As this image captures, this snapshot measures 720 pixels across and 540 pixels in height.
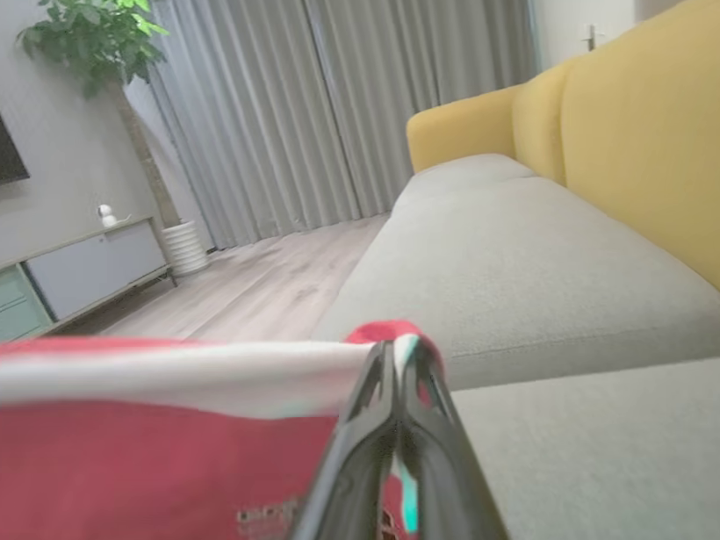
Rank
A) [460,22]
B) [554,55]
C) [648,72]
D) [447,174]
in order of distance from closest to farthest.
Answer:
[648,72]
[447,174]
[554,55]
[460,22]

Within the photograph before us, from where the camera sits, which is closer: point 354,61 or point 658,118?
point 658,118

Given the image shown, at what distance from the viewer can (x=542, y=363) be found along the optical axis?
452mm

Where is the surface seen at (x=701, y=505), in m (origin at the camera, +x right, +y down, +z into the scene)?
(0.165, 0.113, 0.183)

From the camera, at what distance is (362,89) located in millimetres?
3478

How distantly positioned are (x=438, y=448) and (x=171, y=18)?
13.962 ft

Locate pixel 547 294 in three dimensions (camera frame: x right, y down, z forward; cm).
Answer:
(22.9, 3.0, 51.4)

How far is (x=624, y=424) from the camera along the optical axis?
25.3 cm

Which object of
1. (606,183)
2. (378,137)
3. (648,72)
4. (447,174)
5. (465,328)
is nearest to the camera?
(465,328)

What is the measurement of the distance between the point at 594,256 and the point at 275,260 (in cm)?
257.6

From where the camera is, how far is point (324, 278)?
7.304ft

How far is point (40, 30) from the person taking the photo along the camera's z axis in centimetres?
275.4

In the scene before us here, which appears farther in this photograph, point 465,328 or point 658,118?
point 658,118

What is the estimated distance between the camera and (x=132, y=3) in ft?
9.658

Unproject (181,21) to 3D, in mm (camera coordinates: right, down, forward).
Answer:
(-1343, -1870, 3572)

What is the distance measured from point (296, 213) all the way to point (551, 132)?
272.6cm

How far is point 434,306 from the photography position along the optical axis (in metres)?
0.567

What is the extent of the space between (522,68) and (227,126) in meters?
2.330

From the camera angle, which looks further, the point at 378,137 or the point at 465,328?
the point at 378,137

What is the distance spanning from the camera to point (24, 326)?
2.038 m

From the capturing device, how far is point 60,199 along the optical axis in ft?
8.925

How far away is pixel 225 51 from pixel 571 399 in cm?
390.7

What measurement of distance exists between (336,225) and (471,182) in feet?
7.627
